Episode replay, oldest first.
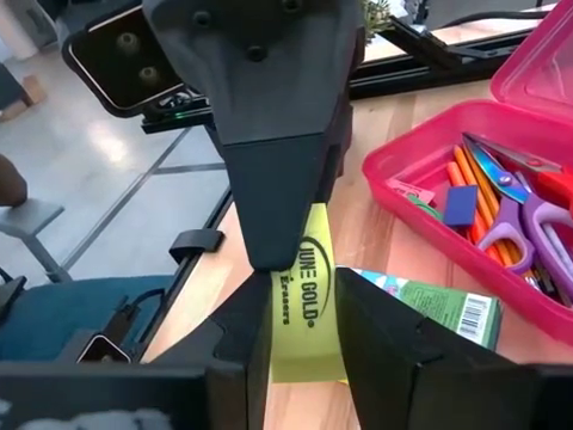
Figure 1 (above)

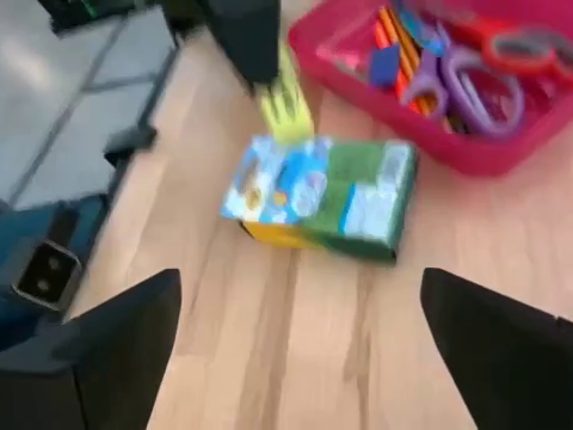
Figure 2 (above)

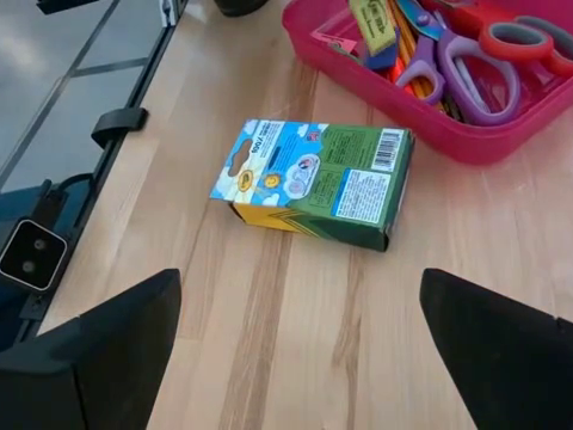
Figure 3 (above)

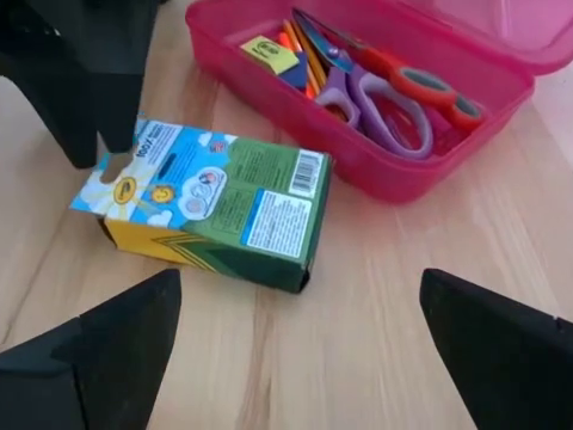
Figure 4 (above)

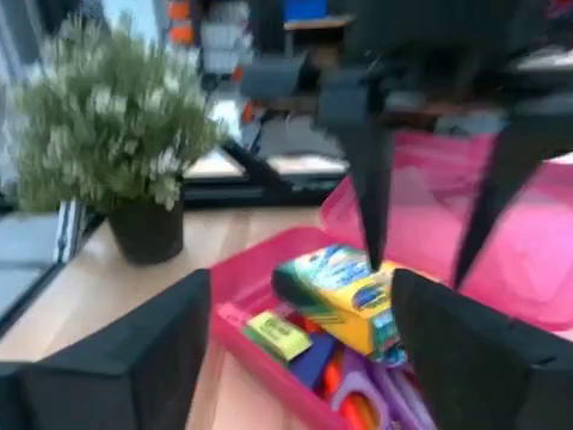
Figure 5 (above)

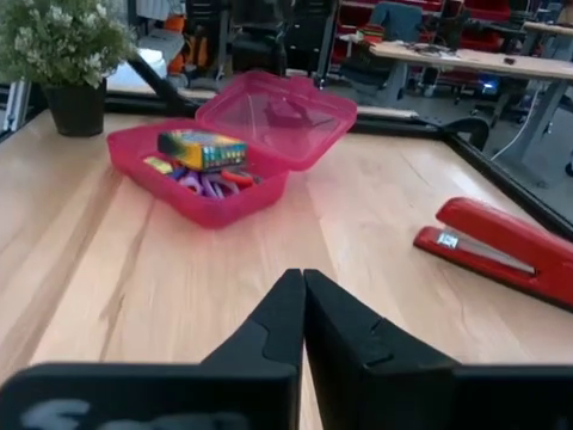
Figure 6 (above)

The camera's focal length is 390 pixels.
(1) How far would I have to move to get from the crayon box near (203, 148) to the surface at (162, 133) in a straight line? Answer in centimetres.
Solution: 8.1 cm
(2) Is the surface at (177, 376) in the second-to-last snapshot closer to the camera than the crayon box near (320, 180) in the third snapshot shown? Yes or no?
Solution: yes
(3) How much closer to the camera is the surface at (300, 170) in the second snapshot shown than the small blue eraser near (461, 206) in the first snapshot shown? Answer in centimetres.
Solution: 4.6 cm
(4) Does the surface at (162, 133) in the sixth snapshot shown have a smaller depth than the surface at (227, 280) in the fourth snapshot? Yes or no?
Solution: no
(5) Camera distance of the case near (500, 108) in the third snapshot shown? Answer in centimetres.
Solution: 24.4 cm
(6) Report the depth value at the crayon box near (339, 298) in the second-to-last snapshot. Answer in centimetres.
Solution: 25.1 cm
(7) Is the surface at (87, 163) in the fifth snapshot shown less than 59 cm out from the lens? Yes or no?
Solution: yes
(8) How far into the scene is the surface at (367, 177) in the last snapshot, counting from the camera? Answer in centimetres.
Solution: 56.8 cm
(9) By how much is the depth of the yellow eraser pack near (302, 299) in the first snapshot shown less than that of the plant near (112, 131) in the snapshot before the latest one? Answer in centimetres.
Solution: 17.4 cm
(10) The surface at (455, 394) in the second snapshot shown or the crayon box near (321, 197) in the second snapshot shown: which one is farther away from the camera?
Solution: the crayon box near (321, 197) in the second snapshot shown
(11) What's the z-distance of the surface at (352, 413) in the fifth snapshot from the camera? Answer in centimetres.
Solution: 21.9 cm
